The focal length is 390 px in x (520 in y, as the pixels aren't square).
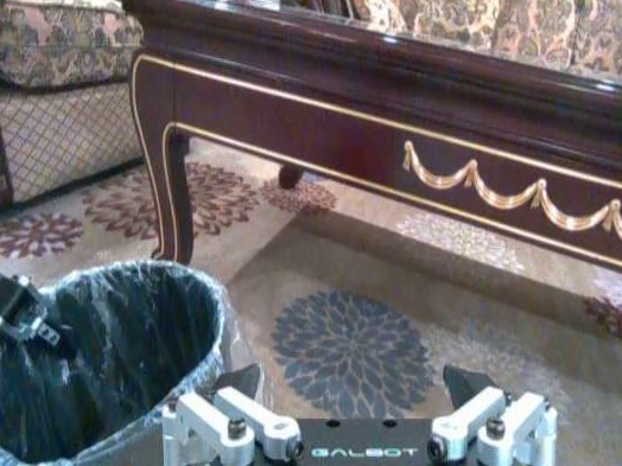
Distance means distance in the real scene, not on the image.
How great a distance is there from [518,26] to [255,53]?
177.8cm

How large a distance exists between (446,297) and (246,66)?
27.81 inches

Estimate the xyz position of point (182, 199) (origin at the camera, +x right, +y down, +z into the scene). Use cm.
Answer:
(-30.0, -5.8, 92.2)

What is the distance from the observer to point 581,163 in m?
0.571

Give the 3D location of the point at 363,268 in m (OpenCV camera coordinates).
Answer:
(0.158, 0.080, 1.141)

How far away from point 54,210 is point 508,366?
1.299 m

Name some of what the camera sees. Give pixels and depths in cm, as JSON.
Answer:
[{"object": "table leg", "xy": [175, 196], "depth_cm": 90.7}, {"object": "bin", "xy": [90, 361], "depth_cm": 43.8}]

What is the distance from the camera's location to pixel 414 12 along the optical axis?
203.6 centimetres

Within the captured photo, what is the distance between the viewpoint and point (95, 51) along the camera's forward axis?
1.143 m

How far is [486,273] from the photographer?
1205 millimetres

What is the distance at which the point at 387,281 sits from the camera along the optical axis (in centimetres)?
110.1

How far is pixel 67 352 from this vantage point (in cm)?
42.2

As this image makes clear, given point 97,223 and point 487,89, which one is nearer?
point 487,89

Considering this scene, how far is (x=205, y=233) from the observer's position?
1.190 meters

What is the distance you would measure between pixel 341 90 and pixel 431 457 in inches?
24.62

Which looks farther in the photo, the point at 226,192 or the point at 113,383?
the point at 226,192

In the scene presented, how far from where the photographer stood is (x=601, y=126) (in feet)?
1.790

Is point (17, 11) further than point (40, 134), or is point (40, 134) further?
point (40, 134)
